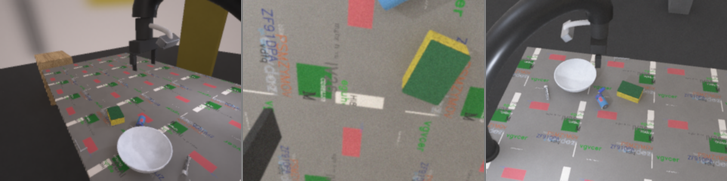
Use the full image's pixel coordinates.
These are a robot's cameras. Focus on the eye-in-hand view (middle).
How far would I have to move to get from the point at <311, 101> to the sponge seen at <434, 68> in a straight line? [cm] Round it. -> Approximately 23 cm.
How far would I have to move to get from the point at <416, 97> to the point at <324, 87> in a straight line? [cm] Round it. -> Approximately 16 cm.
How far would I have to move to get from the point at <350, 18> to the point at <458, 152> in a straight line? [cm] Round it. -> Approximately 34 cm.
How far would I have to move to get from the point at <338, 2> to the point at <357, 164> in a straight line? [cm] Round it. -> Approximately 35 cm.
Which is closer: the point at <324, 87>, the sponge seen at <434, 68>? -> The nearer one is the sponge seen at <434, 68>.
Find which of the point at <311, 101> and the point at <350, 18> lies farther from the camera. -> The point at <311, 101> is farther.
Tell me which of the point at <357, 164> and the point at <416, 97> is more distant from the lens. -> The point at <357, 164> is more distant.
The point at <458, 152> is how far from the camera? [cm] Round it. -> Depth: 53 cm.
